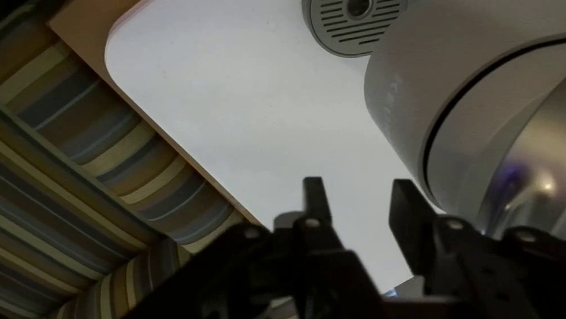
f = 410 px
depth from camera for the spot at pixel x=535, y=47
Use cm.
Roughly 17.4 cm from the viewpoint.
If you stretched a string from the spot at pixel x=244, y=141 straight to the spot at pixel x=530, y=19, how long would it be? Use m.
Best guess: 0.379 m.
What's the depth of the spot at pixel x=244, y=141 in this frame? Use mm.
527 mm or so.
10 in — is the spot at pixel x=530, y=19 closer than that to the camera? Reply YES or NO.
YES.
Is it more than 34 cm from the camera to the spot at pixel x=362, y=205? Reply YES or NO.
YES.
